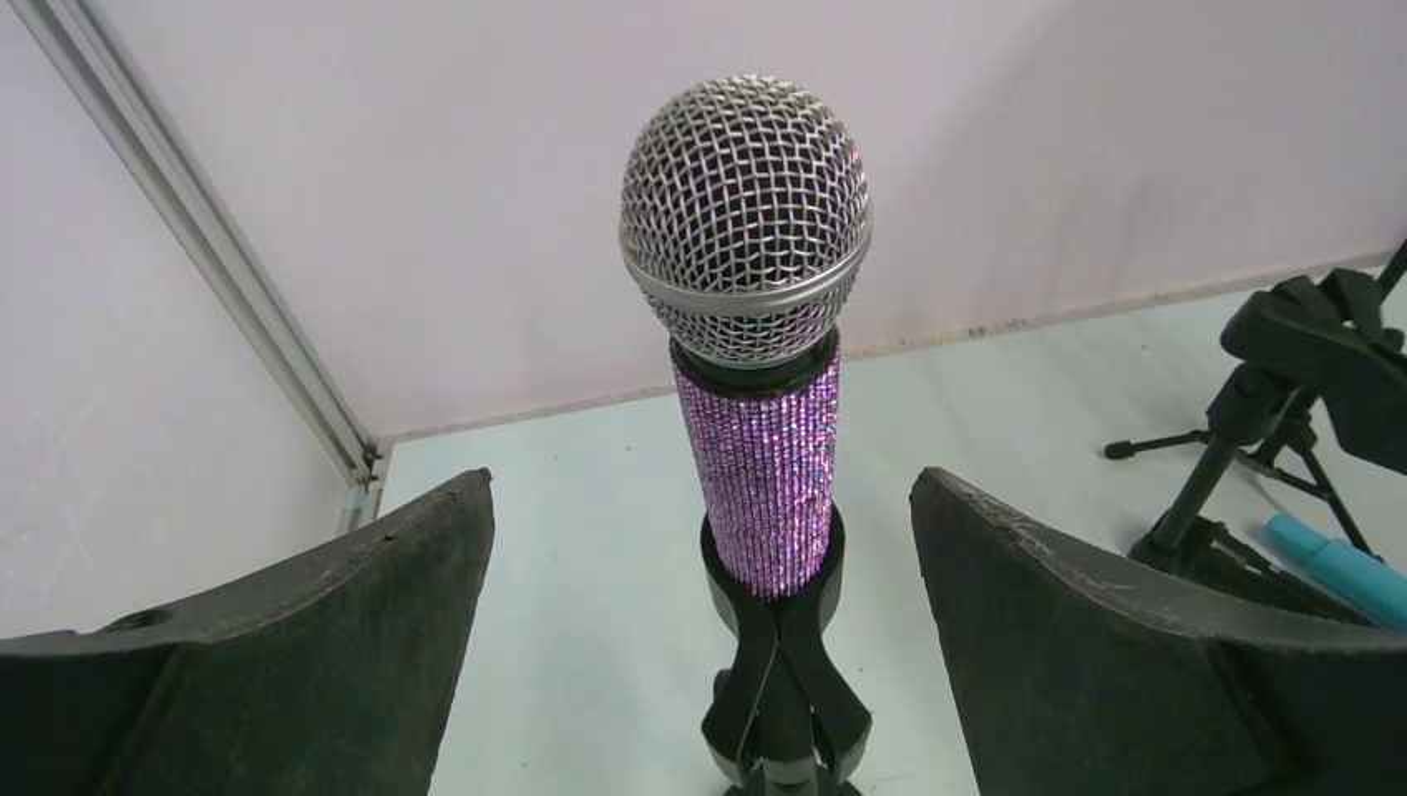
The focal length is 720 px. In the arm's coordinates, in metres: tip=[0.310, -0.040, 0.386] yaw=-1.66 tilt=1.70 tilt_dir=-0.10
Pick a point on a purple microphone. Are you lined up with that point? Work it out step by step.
Purple microphone: at (755, 332)
Spot straight below the gripper: (739, 693)
Offset right in the picture ≈ 0.015 m
Offset up in the picture ≈ 0.014 m
Picture right, in the arm's axes = (cos(yaw), sin(yaw)) = (cos(-1.66), sin(-1.66)) = (-0.089, -0.996)
Picture up, in the arm's axes = (-sin(yaw), cos(yaw)) = (0.996, -0.089)
Move = offset right × picture right + offset up × picture up = 0.015 × (-0.089, -0.996) + 0.014 × (0.996, -0.089) = (0.013, -0.016) m
New position = tip + move = (0.310, -0.040) + (0.013, -0.016) = (0.323, -0.056) m
Distance to move = √(0.013² + (-0.016)²) = 0.021 m
Lined up (within 0.02 m)? 0.021 ≥ 0.02, so no
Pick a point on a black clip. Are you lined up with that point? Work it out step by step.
Black clip: at (782, 665)
Spot straight below the gripper: (739, 693)
Offset right in the picture ≈ 0.013 m
Offset up in the picture ≈ 0.008 m
Picture right, in the arm's axes = (cos(yaw), sin(yaw)) = (cos(-1.66), sin(-1.66)) = (-0.089, -0.996)
Picture up, in the arm's axes = (-sin(yaw), cos(yaw)) = (0.996, -0.089)
Move = offset right × picture right + offset up × picture up = 0.013 × (-0.089, -0.996) + 0.008 × (0.996, -0.089) = (0.007, -0.014) m
New position = tip + move = (0.310, -0.040) + (0.007, -0.014) = (0.317, -0.054) m
Distance to move = √(0.007² + (-0.014)²) = 0.016 m
Lined up (within 0.02 m)? 0.016 < 0.02, so yes
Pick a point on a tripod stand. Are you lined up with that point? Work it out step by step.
Tripod stand: at (1261, 417)
Spot straight below the gripper: (739, 693)
Offset right in the picture ≈ 0.225 m
Offset up in the picture ≈ 0.120 m
Picture right, in the arm's axes = (cos(yaw), sin(yaw)) = (cos(-1.66), sin(-1.66)) = (-0.089, -0.996)
Picture up, in the arm's axes = (-sin(yaw), cos(yaw)) = (0.996, -0.089)
Move = offset right × picture right + offset up × picture up = 0.225 × (-0.089, -0.996) + 0.120 × (0.996, -0.089) = (0.099, -0.235) m
New position = tip + move = (0.310, -0.040) + (0.099, -0.235) = (0.409, -0.275) m
Distance to move = √(0.099² + (-0.235)²) = 0.255 m
Lined up (within 0.02 m)? 0.255 ≥ 0.02, so no
